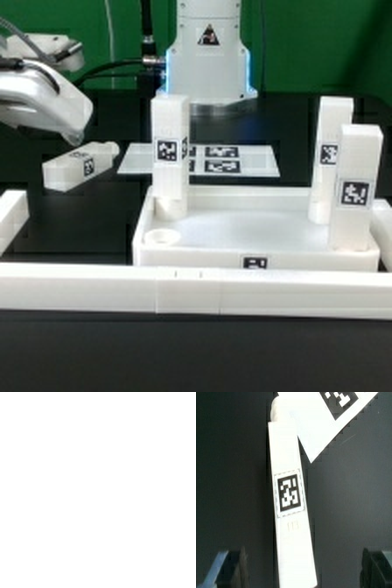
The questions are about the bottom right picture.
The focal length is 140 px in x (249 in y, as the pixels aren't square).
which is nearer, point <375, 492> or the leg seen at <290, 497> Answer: The leg seen at <290, 497>.
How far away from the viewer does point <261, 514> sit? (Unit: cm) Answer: 15.9 centimeters.
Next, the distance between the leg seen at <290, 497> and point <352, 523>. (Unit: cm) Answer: 7.7 centimeters.
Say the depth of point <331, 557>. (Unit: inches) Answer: 5.9 inches.
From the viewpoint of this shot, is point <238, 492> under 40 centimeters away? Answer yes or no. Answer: Yes.
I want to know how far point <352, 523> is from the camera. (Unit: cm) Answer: 16.0 centimeters.
